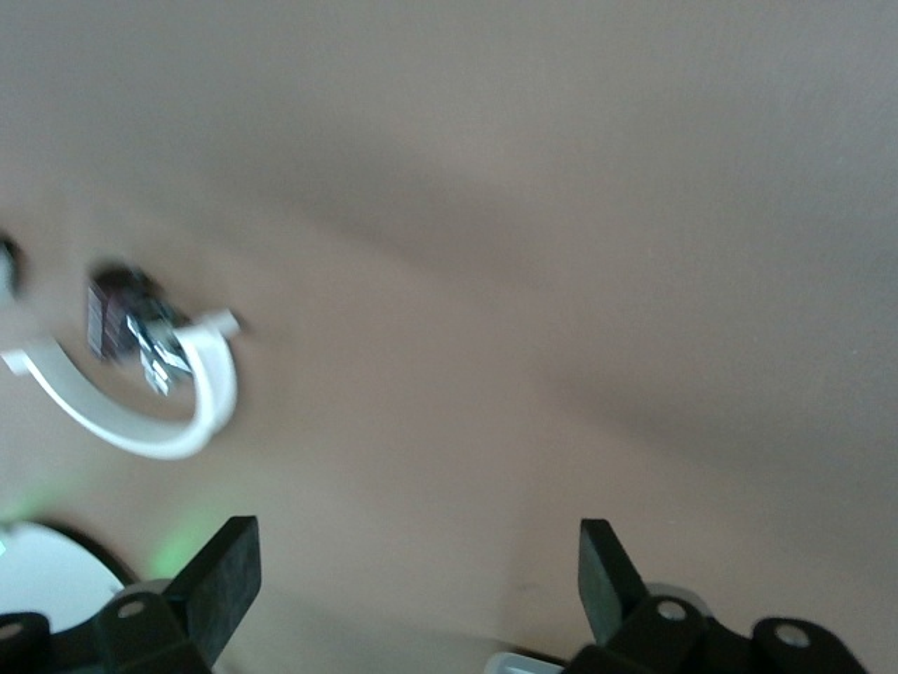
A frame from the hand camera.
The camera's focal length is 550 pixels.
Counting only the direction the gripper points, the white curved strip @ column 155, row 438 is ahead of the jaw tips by 22.7 cm.
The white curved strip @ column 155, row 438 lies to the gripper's left.
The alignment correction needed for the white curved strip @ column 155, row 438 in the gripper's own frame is 20.7 cm to the left and 2.7 cm down.
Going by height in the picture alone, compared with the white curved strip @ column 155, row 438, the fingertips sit lower.
